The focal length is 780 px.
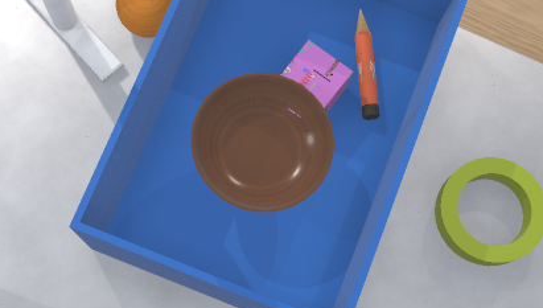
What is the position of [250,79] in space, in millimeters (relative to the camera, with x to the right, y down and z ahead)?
(-21, -73, 790)

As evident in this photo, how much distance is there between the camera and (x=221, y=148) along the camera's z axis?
0.793 meters

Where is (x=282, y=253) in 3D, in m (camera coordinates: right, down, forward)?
(0.011, 0.102, 0.805)

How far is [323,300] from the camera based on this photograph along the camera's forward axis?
2.604 feet

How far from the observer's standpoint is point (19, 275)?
0.787 m

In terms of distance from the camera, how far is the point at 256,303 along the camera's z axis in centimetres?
68.6

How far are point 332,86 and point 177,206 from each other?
202 mm

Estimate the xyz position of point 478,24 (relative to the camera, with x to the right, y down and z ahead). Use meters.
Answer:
(0.453, -0.282, 1.767)

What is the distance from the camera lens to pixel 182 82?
0.853m

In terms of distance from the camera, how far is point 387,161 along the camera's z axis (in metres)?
0.838

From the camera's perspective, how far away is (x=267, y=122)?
0.806 m

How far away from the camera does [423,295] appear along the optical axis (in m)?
0.804

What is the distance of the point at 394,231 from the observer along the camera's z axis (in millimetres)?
821

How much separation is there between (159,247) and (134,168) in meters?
0.089
